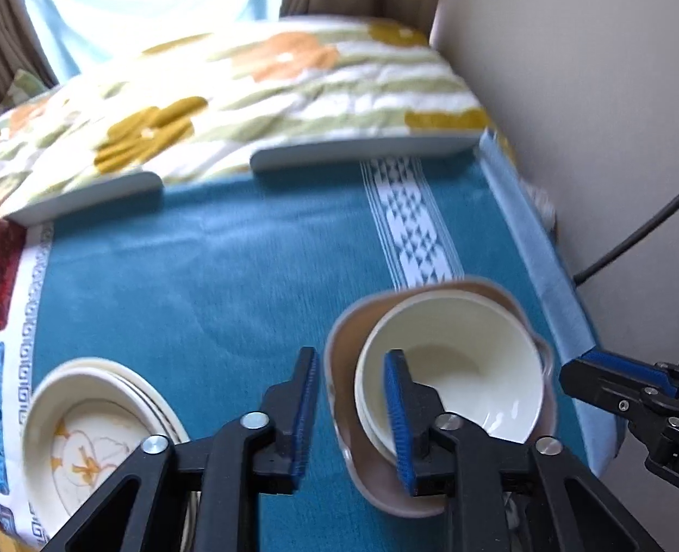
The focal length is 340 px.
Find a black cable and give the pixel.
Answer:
(678,202)

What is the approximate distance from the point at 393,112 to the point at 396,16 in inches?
23.93

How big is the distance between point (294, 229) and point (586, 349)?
281mm

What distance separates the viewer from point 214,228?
0.300m

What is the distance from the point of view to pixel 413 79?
2.411 ft

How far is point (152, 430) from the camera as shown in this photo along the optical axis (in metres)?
0.183

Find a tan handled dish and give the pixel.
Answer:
(347,430)

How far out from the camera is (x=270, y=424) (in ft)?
0.252

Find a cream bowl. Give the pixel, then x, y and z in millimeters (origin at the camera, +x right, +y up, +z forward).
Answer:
(453, 360), at (56, -42, 155)

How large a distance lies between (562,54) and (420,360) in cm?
71.2

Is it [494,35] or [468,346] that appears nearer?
[468,346]

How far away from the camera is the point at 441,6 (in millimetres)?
825

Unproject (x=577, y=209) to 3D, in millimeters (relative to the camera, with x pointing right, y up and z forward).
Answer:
(482, 137, 547)

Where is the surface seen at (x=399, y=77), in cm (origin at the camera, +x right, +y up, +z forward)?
(14.9, 50.8, 74.0)

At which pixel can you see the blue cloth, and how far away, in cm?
(222, 278), 27.8 cm

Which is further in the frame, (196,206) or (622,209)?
(622,209)

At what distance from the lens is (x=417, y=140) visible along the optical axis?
33.9cm

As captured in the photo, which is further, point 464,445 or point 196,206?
point 196,206

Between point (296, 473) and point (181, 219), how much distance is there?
11.64 inches

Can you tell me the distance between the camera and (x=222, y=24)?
950 millimetres

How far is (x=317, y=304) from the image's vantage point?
0.893 ft
